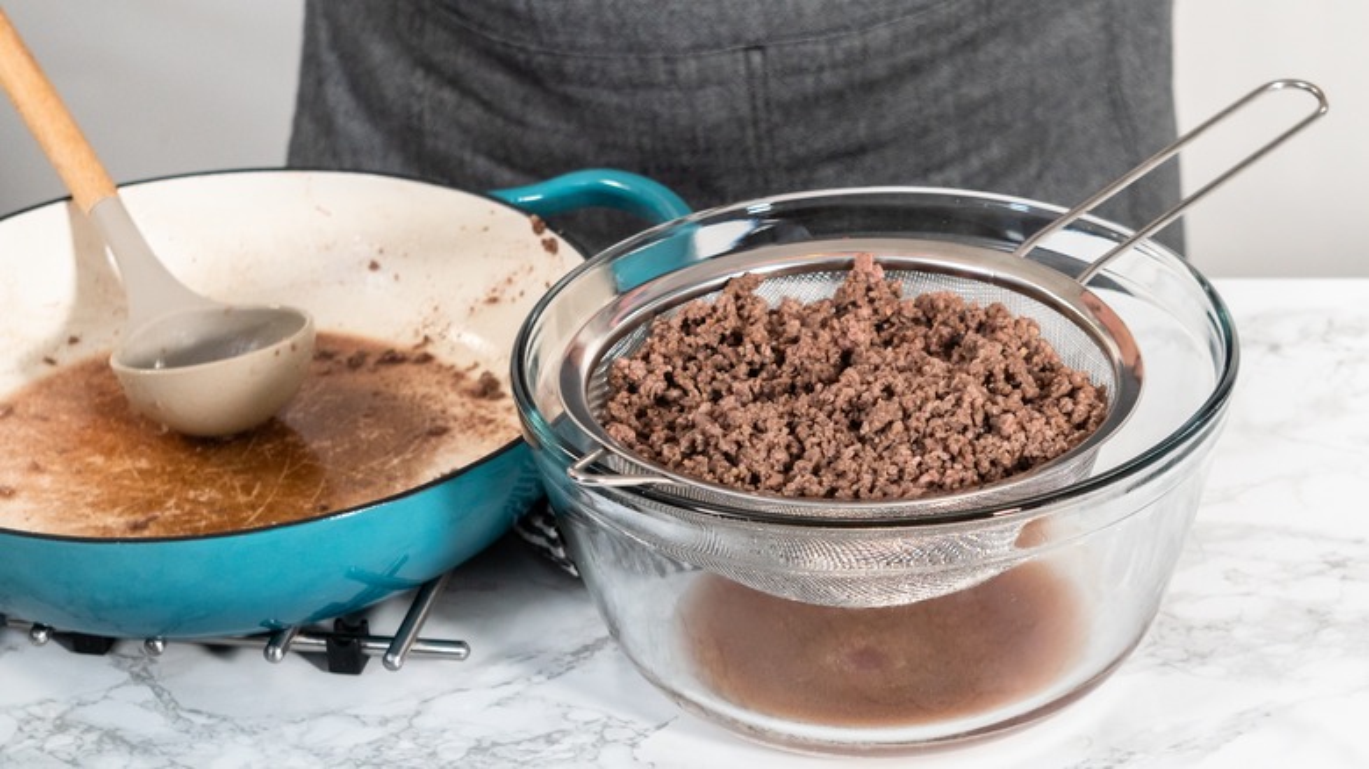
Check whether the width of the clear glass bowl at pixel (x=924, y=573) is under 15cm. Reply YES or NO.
NO
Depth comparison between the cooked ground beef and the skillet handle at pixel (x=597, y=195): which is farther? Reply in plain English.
Farther: the skillet handle
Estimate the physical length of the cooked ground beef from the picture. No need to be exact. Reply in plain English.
That's around 17cm.
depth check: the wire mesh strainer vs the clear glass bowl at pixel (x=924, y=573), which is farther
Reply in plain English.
I think the wire mesh strainer.
